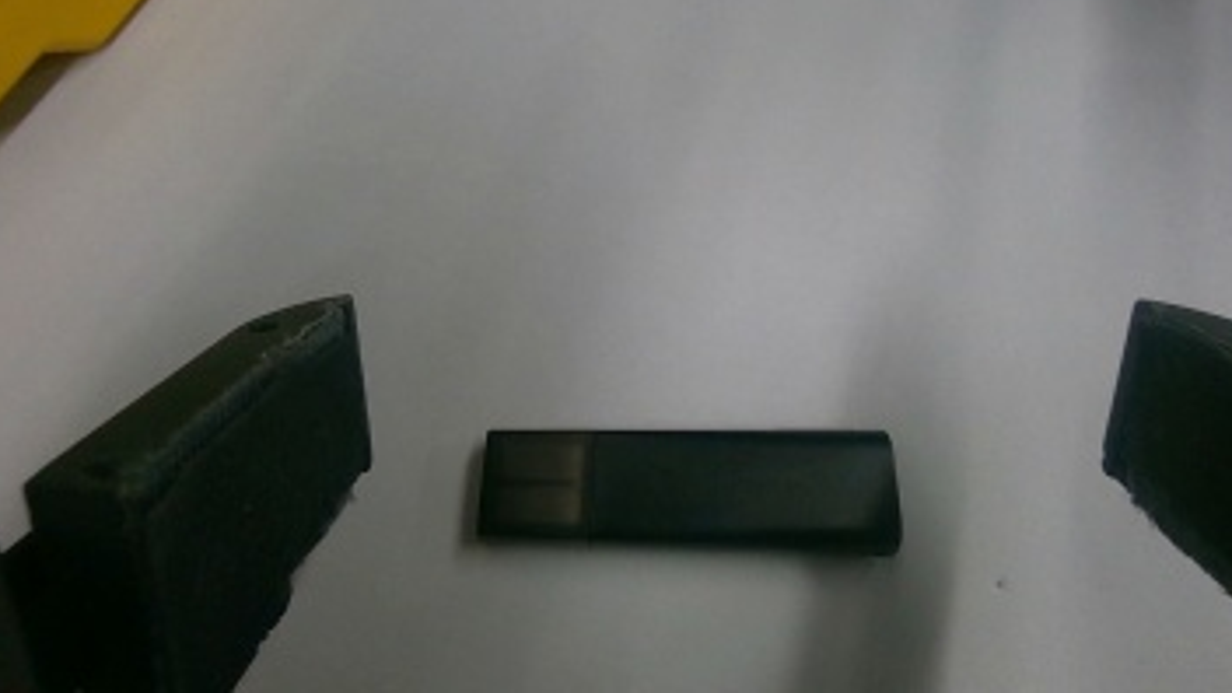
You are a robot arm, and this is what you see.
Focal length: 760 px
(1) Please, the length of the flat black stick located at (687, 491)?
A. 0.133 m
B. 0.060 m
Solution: B
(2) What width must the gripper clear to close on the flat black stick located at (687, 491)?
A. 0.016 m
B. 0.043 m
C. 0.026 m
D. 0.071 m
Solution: A
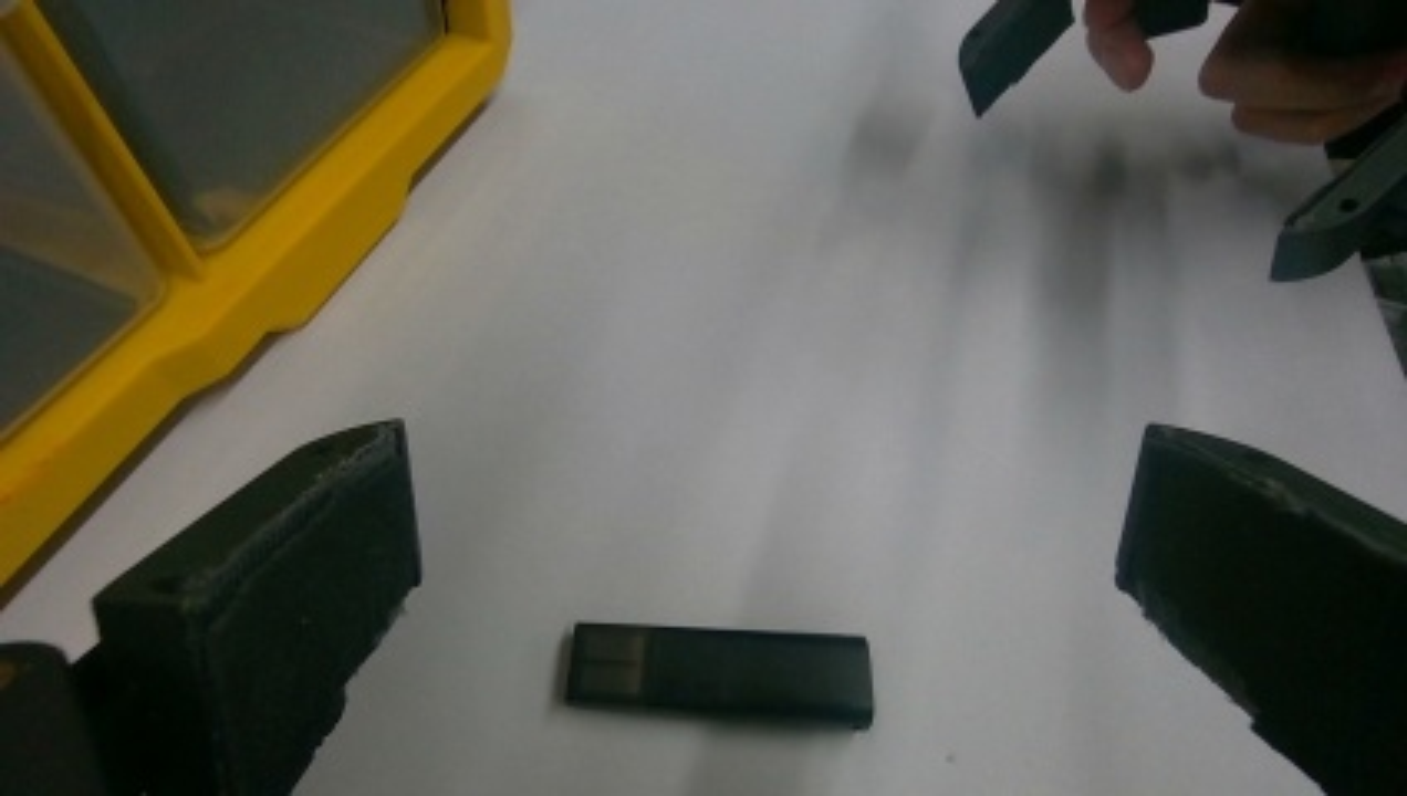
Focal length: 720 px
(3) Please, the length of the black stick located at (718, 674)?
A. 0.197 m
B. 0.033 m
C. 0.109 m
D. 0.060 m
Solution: D
